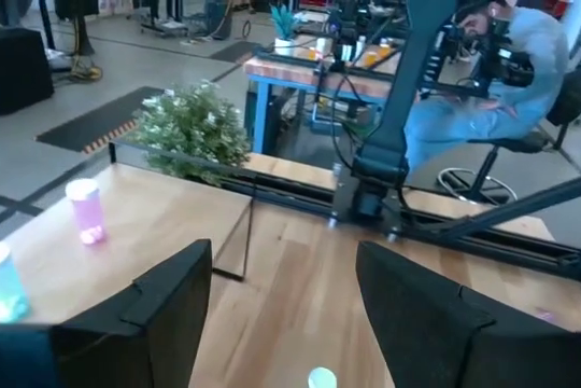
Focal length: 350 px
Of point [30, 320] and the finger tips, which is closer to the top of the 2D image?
the finger tips
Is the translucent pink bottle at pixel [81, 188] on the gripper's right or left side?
left
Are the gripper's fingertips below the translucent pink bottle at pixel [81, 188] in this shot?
yes
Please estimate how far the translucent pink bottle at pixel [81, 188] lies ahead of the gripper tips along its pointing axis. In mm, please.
202 mm
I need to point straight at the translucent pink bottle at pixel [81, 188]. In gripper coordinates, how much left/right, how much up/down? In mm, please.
left: 173 mm, down: 45 mm
